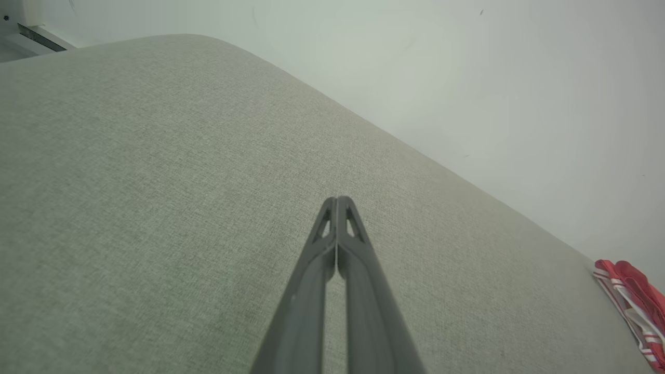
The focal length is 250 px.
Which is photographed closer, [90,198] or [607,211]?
[90,198]

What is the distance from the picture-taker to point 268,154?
0.807ft

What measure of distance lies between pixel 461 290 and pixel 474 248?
0.074 meters

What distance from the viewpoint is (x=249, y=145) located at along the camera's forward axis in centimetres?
24.4

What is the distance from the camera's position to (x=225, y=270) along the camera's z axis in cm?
16.3

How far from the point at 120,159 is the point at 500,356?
34.3cm

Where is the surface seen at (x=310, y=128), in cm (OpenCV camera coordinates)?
(-2.6, -8.6, 31.5)

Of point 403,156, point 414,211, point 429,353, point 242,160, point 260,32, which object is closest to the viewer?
point 429,353

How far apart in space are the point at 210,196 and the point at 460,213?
304 millimetres

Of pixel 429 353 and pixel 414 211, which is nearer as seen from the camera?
pixel 429 353

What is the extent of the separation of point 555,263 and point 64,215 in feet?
1.872

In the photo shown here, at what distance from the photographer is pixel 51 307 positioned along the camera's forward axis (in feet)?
0.382

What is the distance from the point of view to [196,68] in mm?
309

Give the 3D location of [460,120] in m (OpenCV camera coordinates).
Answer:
(0.295, -0.178, 0.578)

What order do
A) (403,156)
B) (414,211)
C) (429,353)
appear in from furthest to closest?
(403,156) > (414,211) > (429,353)

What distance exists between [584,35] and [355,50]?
1.433 feet

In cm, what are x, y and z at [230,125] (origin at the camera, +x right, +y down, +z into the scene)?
(-10.1, -7.2, 25.3)

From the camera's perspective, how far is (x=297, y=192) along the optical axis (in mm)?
229

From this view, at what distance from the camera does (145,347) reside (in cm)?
12.4

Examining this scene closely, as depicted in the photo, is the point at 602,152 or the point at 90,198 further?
the point at 602,152

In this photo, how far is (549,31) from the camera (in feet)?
1.490

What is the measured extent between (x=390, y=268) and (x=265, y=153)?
157mm

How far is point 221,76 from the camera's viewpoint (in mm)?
317
